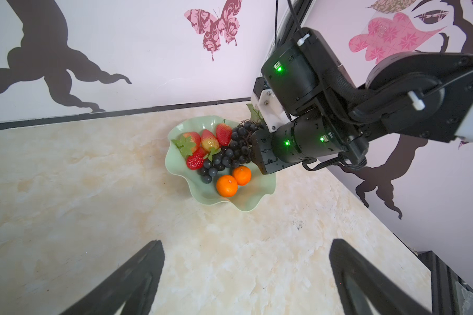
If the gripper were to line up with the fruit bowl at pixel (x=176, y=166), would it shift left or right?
left
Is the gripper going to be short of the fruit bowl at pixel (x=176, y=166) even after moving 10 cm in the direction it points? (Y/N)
Y.
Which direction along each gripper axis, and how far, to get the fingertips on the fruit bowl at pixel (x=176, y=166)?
11.7 cm left, 7.5 cm down, 20.3 cm forward.
